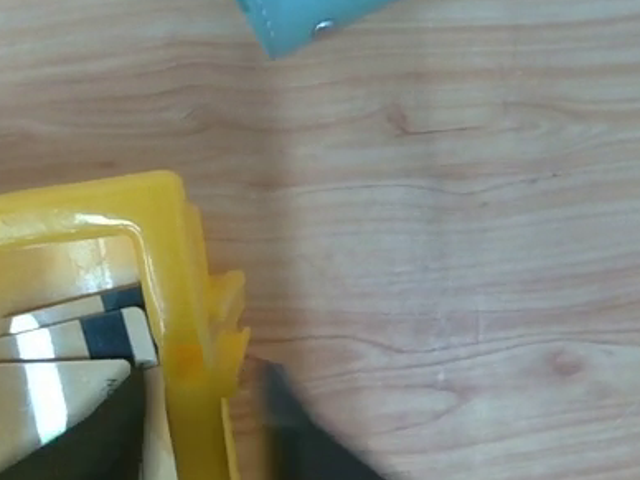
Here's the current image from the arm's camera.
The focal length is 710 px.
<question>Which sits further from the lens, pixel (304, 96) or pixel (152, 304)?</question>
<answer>pixel (304, 96)</answer>
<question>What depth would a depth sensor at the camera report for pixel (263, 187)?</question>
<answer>around 0.200 m</answer>
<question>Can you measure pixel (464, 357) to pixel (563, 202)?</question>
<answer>around 0.050 m</answer>
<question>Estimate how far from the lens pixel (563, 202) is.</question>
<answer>around 0.203 m</answer>
